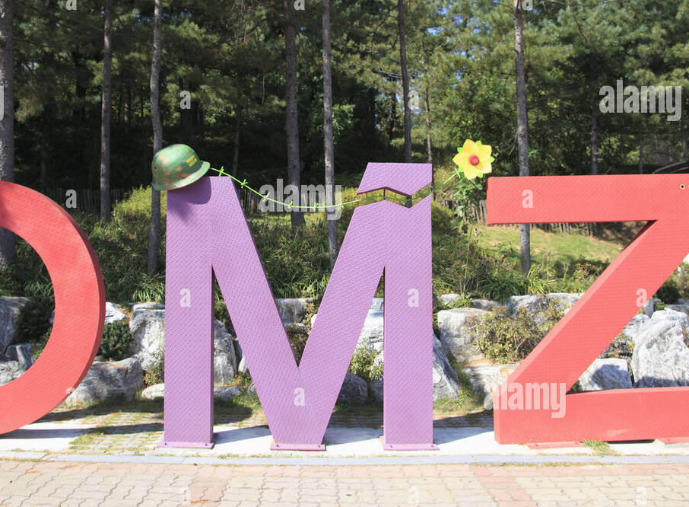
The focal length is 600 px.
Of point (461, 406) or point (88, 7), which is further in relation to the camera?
point (88, 7)

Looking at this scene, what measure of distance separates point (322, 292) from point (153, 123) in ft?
14.7

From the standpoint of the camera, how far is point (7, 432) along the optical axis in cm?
669

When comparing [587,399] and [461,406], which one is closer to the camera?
[587,399]

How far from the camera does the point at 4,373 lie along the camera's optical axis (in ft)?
26.6

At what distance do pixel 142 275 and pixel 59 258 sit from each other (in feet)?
13.8

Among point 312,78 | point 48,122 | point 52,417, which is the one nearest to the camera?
point 52,417

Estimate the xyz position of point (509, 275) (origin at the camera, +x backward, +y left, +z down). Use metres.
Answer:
(-11.61, -3.09, 0.41)

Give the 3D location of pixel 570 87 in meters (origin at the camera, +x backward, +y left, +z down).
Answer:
(-24.13, -8.82, -6.53)

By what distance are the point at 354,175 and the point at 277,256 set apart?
1577 cm

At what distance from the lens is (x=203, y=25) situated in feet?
76.3

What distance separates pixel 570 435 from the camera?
264 inches

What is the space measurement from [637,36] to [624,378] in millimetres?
18232

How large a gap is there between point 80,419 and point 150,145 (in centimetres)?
2052

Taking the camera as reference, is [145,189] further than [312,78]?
No

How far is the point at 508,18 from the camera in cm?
1513

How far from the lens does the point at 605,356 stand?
9.49 m

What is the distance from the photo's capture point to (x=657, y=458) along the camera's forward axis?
6367mm

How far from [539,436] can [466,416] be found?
1.42 m

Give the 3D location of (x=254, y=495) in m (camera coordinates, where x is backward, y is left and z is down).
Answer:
(-5.19, 0.78, 2.07)

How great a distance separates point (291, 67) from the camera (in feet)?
44.6

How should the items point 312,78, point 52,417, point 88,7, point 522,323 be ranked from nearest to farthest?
point 52,417
point 522,323
point 88,7
point 312,78

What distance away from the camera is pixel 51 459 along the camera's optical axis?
601 cm
